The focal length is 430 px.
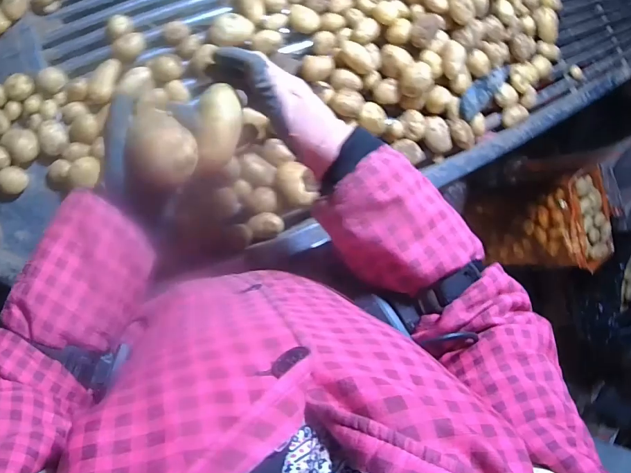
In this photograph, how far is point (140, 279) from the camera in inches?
13.59

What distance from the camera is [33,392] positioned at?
9.92 inches

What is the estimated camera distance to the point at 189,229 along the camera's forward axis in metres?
0.514

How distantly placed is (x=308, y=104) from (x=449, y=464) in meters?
0.297

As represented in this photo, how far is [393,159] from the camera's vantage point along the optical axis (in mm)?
361

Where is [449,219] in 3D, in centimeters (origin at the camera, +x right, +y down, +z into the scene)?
(11.8, -1.2, 36.0)

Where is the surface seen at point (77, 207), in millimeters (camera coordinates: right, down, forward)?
(-192, -21, 309)

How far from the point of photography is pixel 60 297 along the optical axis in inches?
11.42

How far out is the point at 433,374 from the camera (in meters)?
0.228

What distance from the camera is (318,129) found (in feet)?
1.173

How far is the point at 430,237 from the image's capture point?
35.0cm

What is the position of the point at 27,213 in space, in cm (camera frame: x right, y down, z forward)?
(-38.2, -2.3, 47.8)

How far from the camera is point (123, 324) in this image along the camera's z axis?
33.7 centimetres

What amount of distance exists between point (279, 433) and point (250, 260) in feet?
1.311

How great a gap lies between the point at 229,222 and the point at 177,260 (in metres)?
0.083
